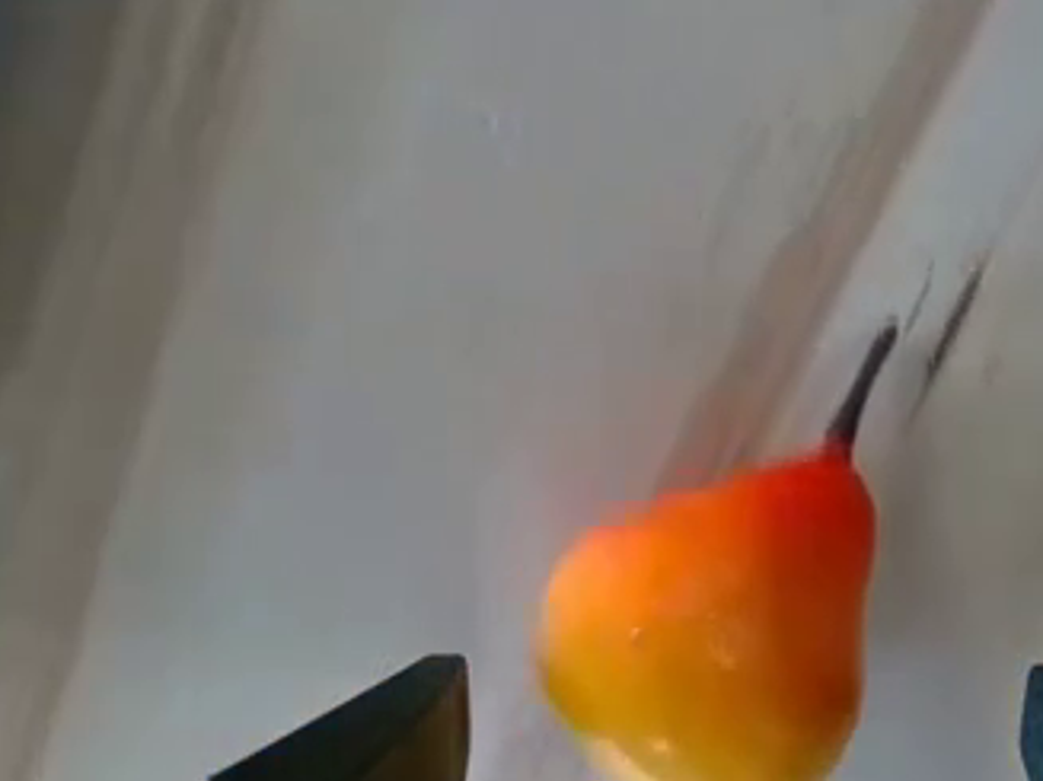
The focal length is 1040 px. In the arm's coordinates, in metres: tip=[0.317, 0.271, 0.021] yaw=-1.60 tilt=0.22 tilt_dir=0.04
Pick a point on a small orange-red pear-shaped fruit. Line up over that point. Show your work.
Small orange-red pear-shaped fruit: pixel (716, 655)
Where the gripper would land: (752, 727)
Offset right in the image ≈ -0.004 m
Offset up in the image ≈ 0.013 m
Image right, in the arm's axes = (cos(yaw), sin(yaw)) = (cos(-1.60), sin(-1.60)) = (-0.029, -1.000)
Image up, in the arm's axes = (-sin(yaw), cos(yaw)) = (1.000, -0.029)
Move = offset right × image right + offset up × image up = -0.004 × (-0.029, -1.000) + 0.013 × (1.000, -0.029) = (0.013, 0.004) m
Target = tip + move = (0.317, 0.271) + (0.013, 0.004) = (0.330, 0.275) m
Distance to move = √(0.013² + 0.004²) = 0.014 m
Lined up before the move (within 0.02 m)? 0.014 < 0.02, so yes
